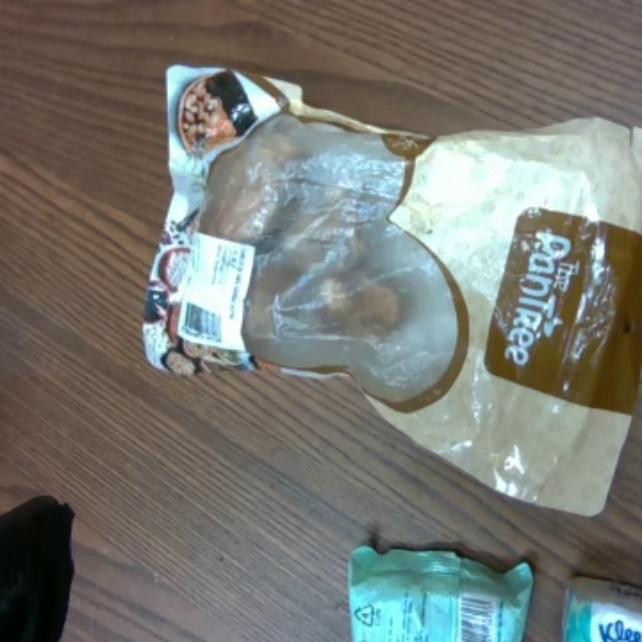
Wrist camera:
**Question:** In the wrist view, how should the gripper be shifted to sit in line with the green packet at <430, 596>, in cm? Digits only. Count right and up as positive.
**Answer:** (2.3, -14.0)

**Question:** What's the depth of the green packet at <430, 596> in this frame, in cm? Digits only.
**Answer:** 24.7

